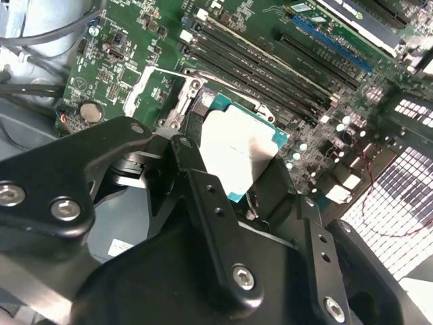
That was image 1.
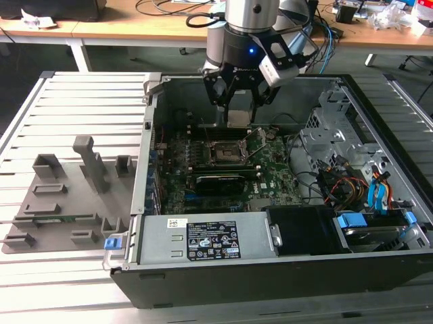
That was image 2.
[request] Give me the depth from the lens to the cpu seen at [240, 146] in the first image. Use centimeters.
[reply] Roughly 14.2 cm.
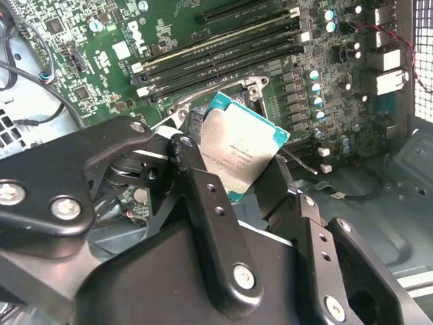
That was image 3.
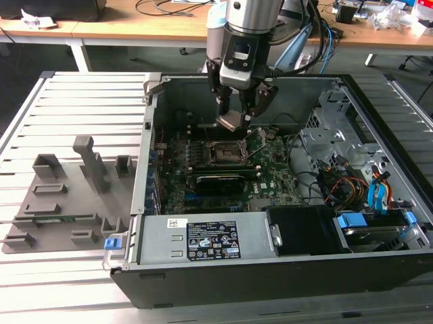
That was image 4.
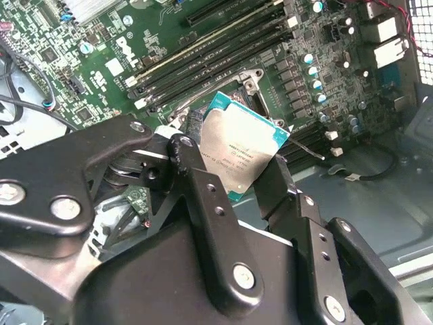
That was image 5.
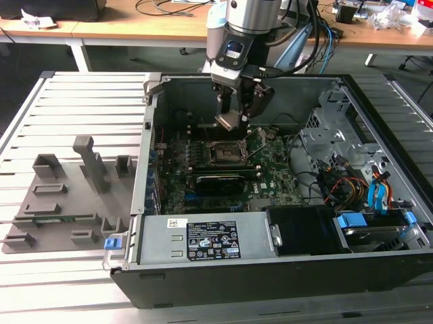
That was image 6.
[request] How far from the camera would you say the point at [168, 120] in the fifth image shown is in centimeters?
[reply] Roughly 27.0 cm.
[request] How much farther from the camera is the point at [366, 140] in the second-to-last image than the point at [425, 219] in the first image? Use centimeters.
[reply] 7.7 cm.
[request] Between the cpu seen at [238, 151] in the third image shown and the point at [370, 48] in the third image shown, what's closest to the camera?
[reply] The cpu seen at [238, 151] in the third image shown.
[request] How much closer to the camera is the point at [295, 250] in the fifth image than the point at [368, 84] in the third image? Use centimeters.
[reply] 15.7 cm.
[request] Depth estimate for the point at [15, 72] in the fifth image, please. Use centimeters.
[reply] Roughly 25.9 cm.
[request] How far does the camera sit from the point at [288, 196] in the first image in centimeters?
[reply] Roughly 12.5 cm.
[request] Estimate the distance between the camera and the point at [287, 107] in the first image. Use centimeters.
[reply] Roughly 26.6 cm.
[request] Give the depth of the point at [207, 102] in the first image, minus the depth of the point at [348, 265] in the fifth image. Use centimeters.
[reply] 16.0 cm.
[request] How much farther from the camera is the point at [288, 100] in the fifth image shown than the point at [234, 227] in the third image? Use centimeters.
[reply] 19.2 cm.
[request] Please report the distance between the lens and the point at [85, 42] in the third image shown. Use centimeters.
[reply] Roughly 23.6 cm.
